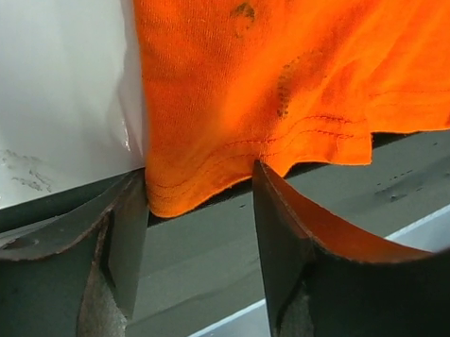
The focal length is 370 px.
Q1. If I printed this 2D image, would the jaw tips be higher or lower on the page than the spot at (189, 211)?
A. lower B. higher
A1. B.

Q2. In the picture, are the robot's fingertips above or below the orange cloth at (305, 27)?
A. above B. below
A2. B.

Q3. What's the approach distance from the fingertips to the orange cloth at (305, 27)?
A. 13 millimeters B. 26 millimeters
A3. B.

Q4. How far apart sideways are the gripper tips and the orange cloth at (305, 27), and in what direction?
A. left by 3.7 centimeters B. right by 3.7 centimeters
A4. B.

